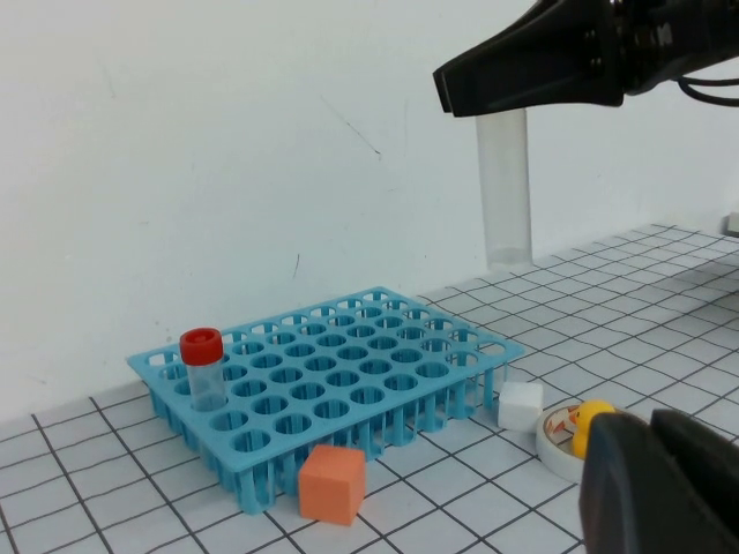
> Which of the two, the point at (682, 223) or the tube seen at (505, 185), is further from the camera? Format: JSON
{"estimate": "point at (682, 223)"}
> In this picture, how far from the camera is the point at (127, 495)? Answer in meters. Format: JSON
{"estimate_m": 0.511}
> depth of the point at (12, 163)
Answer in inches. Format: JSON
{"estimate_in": 21.9}
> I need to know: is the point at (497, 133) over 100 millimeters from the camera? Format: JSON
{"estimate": true}
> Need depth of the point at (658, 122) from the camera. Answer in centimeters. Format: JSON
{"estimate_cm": 114.9}
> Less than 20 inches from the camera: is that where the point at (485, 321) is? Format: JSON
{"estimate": false}
